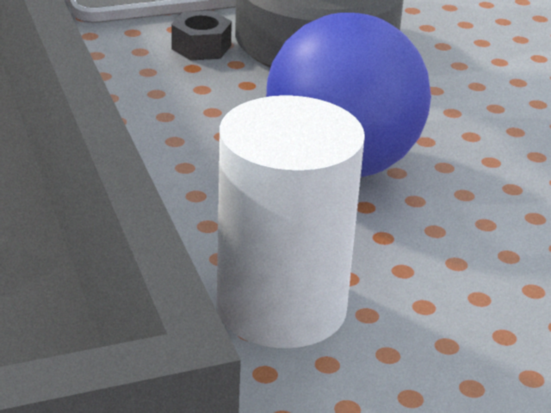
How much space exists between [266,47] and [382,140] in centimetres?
12.2

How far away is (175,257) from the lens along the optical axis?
1.005 feet

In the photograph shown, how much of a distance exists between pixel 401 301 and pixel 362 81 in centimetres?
8.4

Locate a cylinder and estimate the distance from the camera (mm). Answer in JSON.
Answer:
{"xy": [287, 218], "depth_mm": 362}

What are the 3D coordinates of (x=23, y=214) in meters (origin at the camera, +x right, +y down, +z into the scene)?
(-0.095, 0.003, 0.444)

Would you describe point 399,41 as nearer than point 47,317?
No

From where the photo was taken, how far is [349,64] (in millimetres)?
438

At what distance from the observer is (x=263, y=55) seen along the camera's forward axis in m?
0.551

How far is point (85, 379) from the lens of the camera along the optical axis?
26.7cm

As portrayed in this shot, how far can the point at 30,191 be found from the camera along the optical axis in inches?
17.99

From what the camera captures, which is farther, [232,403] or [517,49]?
[517,49]

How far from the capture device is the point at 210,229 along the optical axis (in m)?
0.446

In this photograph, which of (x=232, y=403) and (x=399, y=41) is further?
(x=399, y=41)

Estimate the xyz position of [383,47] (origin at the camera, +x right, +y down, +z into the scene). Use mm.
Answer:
(41, -60, 443)

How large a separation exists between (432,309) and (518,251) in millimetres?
52

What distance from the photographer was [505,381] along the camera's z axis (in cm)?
38.3

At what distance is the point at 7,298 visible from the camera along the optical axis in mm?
402

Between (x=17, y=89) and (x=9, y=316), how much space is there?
0.448 ft
